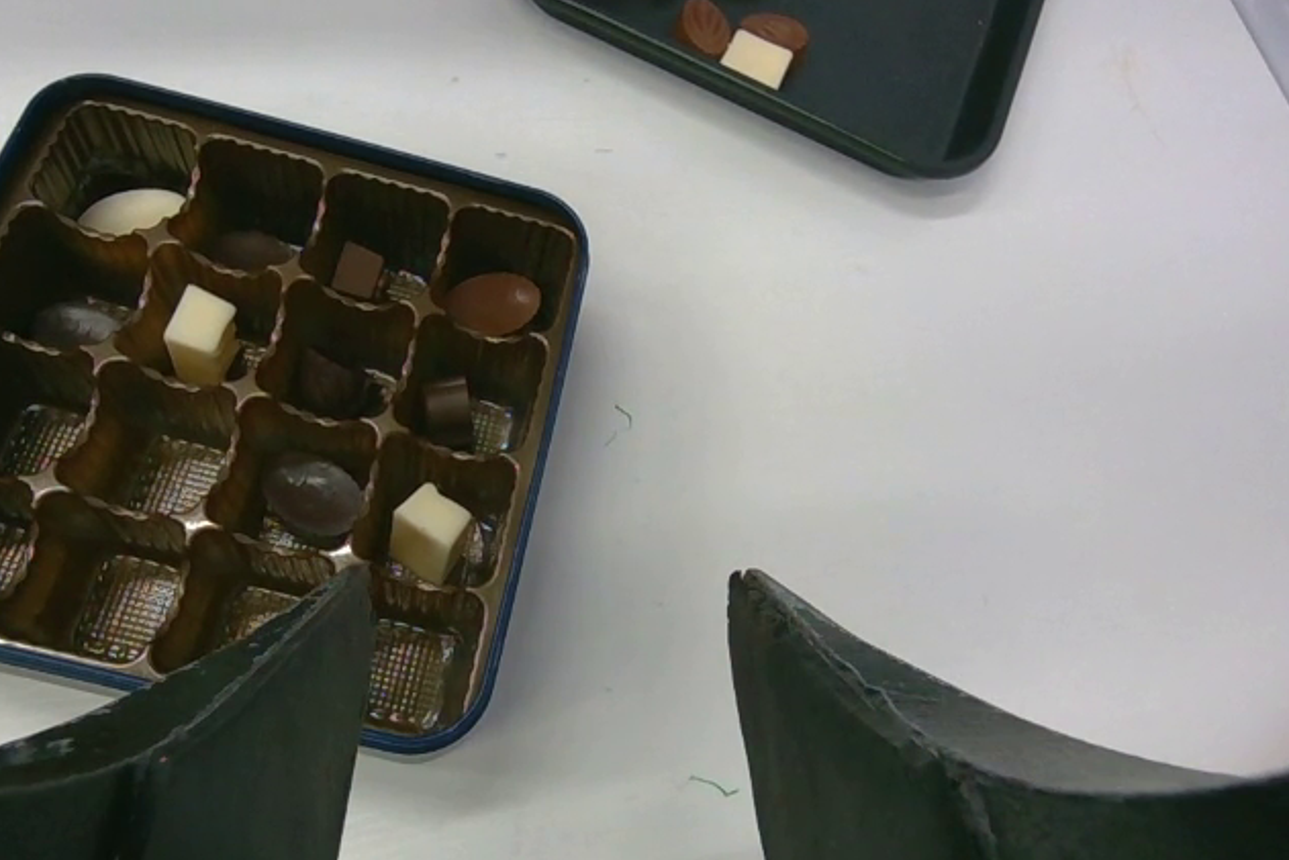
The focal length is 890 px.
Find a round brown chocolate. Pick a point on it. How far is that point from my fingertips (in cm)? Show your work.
Where the fingertips would meet: at (548, 587), depth ≈ 15.0 cm
Round brown chocolate: at (311, 493), depth ≈ 28.4 cm
Forward = object depth − fingertip depth = 28.4 − 15.0 = 13.4 cm
Right of the fingertips ≈ -7.8 cm
Down from the fingertips ≈ -1.5 cm
Total distance = √(forward² + right² + down²) = √(13.4² + (-7.8)² + (-1.5)²) = 15.6 cm
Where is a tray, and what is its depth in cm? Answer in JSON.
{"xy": [35, 530], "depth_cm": 24.5}
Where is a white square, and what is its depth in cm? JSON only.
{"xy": [756, 56], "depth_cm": 38.3}
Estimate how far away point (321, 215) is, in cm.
29.4
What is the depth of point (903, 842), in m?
0.07
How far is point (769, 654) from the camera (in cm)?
12.1
